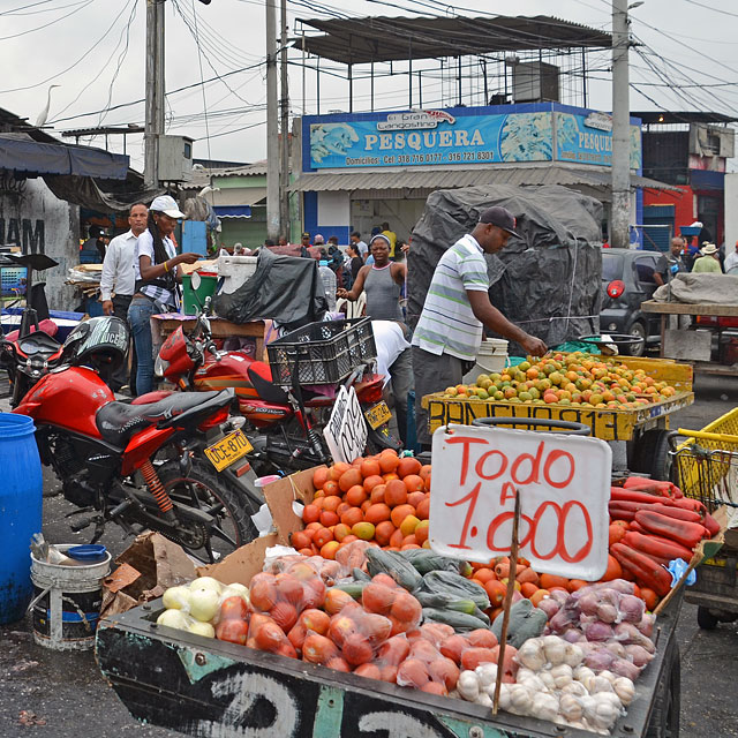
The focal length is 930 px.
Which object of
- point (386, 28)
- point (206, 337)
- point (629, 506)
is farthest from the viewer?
point (386, 28)

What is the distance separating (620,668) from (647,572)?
790 millimetres

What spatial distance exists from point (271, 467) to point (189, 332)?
1308mm

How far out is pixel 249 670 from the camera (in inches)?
110

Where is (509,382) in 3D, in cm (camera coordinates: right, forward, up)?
(95, 630, -9)

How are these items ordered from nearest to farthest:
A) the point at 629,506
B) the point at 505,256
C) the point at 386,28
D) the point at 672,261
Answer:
the point at 629,506 < the point at 505,256 < the point at 672,261 < the point at 386,28

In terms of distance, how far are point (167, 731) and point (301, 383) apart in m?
2.92

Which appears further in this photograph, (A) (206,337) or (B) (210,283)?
(B) (210,283)

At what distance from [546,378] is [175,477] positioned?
2.62 meters

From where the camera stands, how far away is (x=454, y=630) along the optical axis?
3082mm

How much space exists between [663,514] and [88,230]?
21.3 metres

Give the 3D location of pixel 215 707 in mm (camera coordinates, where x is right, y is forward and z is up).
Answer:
(-473, 2854, -1040)

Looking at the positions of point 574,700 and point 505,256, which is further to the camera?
point 505,256

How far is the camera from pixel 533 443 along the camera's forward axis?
9.28 feet

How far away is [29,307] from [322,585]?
4617 millimetres

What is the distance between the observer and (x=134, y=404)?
5562 millimetres

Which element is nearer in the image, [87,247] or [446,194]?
[446,194]

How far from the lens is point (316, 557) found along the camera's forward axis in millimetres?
3570

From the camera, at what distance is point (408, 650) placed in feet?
9.39

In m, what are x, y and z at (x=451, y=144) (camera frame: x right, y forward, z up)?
(2.82, 31.77, 7.67)

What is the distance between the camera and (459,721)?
2492 millimetres

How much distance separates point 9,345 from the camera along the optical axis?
611 centimetres

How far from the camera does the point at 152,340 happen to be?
9398 mm
